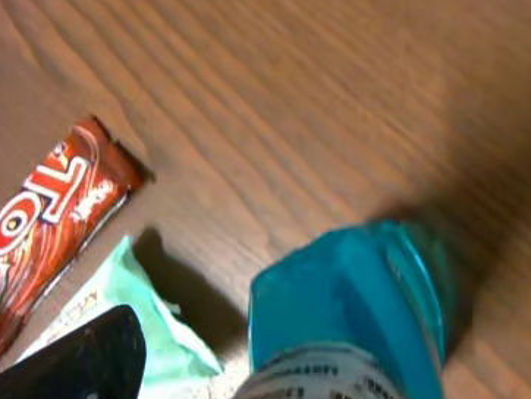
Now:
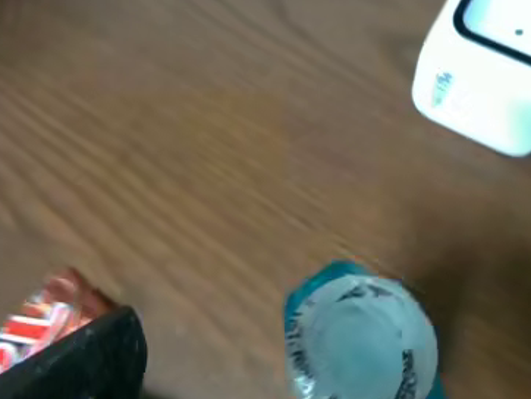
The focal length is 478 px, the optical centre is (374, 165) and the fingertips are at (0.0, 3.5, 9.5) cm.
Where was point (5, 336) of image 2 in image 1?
[31, 186]
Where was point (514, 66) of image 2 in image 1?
out of view
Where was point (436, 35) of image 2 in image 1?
out of view
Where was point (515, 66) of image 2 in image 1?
out of view
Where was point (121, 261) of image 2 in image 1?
[143, 116]
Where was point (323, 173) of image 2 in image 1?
[375, 27]
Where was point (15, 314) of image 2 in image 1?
[39, 164]
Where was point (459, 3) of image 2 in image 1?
out of view
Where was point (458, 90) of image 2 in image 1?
out of view
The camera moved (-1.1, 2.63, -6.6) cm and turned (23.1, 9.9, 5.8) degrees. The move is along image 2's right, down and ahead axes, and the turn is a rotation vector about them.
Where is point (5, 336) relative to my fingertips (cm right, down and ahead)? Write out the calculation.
Same point in image 1: (31, 186)
Lens distortion: small
Corrected for the turn = (31, 186) rotated by (-23.1, -9.9, -5.8) degrees = (-161, 472)
Disparity in x = -161 - 5 = -166 px
Pixels from centre = -161 - 374 = -535 px
Depth = (focal length * move right - pixels from centre * move ahead) / disparity = (478 * (-1.1) - (-535) * (-6.6)) / (-166) = (-525.8 - 3531) / (-166) = -4056.8 / (-166) = 24.4 cm
Right of the camera ≈ -19.1 cm
Down from the camera ≈ 8.9 cm
Offset = (right, down, depth) - fingertips = (-19.1, 8.9, 24.4) - (0.0, 3.5, 9.5) = (-19.1, 5.4, 14.9) cm
Between the fingers? no
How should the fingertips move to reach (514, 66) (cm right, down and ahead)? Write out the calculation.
Same point in image 1: out of view, so can't triangulate
Depth by eye ≈ 27.3 cm
Right of the camera = (x - centre x) * depth / focal length = (514 - 374) * 27.3 / 478 = 8.0 cm
Down from the camera = (y - centre y) * depth / focal length = (66 - 165) * 27.3 / 478 = -5.7 cm
Offset = (right, down, depth) - fingertips = (8.0, -5.7, 27.3) - (0.0, 3.5, 9.5) = (8.0, -9.2, 17.8) cm
Between the fingers? no
